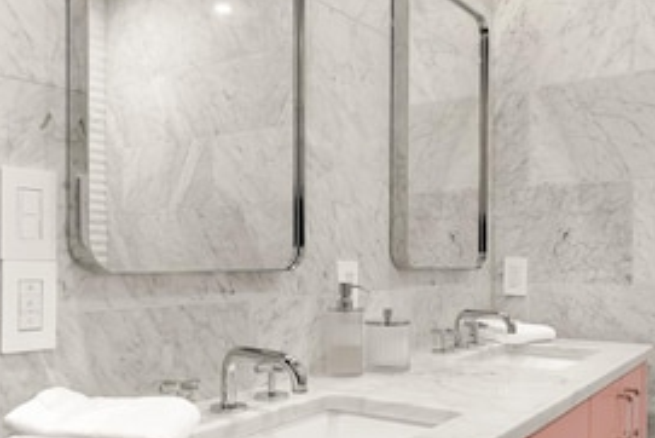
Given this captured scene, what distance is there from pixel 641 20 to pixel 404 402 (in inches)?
57.4

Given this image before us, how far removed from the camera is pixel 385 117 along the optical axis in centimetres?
181

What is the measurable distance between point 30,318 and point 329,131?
2.70 ft

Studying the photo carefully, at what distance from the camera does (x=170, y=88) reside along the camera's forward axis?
1.24 meters

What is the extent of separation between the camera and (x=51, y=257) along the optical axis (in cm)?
102

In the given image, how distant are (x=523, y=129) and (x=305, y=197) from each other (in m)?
1.04

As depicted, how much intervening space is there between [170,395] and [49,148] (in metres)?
0.42

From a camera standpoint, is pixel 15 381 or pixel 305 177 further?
pixel 305 177

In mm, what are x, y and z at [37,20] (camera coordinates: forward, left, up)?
(1038, 410, 277)

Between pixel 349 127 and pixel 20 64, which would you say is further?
pixel 349 127

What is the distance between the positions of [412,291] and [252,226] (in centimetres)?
66

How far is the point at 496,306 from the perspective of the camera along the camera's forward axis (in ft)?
7.54

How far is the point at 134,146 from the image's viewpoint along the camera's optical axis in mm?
1158

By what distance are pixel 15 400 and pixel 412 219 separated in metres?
1.13

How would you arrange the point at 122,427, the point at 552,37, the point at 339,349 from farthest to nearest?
the point at 552,37
the point at 339,349
the point at 122,427

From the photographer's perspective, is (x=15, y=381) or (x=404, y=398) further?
(x=404, y=398)

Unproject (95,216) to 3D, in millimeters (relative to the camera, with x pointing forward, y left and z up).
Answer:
(1080, 350, 0)

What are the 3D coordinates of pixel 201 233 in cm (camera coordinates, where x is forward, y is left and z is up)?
(127, 22, -3)

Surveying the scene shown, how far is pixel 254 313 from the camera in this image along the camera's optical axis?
138 centimetres

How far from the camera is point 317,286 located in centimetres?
155

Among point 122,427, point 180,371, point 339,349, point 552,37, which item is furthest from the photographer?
point 552,37

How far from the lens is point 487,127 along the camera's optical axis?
2.30 meters

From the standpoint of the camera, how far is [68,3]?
1083mm
